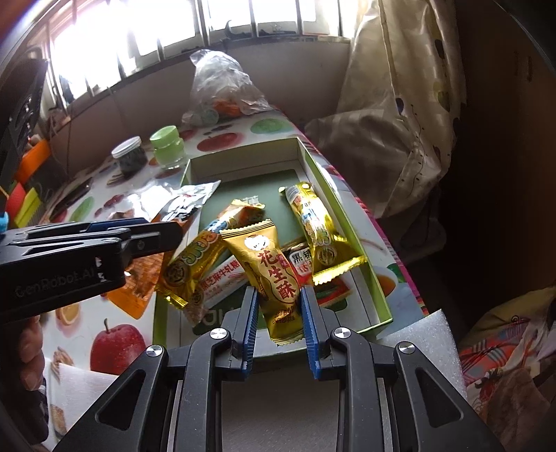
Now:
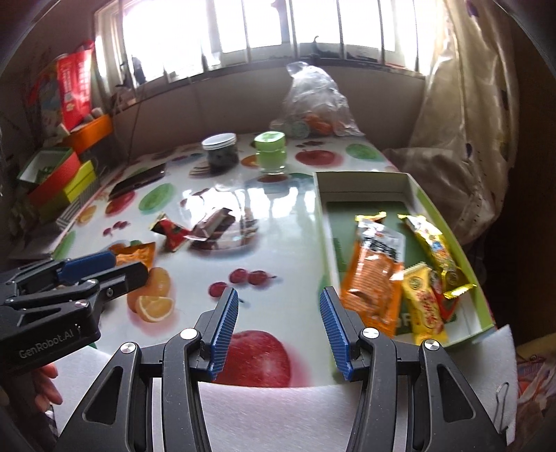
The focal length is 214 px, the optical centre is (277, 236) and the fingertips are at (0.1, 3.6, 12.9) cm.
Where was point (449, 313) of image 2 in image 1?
[326, 299]
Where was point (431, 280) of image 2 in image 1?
[295, 258]
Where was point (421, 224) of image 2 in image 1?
[297, 192]
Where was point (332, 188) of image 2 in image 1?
[216, 170]
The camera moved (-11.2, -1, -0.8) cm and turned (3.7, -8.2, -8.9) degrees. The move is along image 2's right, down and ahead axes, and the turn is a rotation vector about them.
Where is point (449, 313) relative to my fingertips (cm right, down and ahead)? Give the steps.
In image 1: (326, 299)
Lens distortion: too large to triangulate
Estimated depth ≈ 14.0 cm
Right of the camera ≈ 15.9 cm
Down from the camera ≈ 7.0 cm
From the fingertips = (right, down, depth) - fingertips = (15.9, 7.0, 14.0) - (0.1, 3.6, 12.9) = (15.8, 3.4, 1.1) cm
Would closing now pinch that exact spot? no
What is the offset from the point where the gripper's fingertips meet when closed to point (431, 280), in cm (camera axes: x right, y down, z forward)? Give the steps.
In image 1: (295, 258)
Lens distortion: too large to triangulate
Estimated depth ≈ 15.9 cm
Right of the camera ≈ 14.3 cm
Down from the camera ≈ 4.0 cm
From the fingertips = (right, down, depth) - fingertips = (14.3, 4.0, 15.9) - (0.1, 3.6, 12.9) = (14.2, 0.4, 3.0) cm
Would closing now pinch that exact spot? no
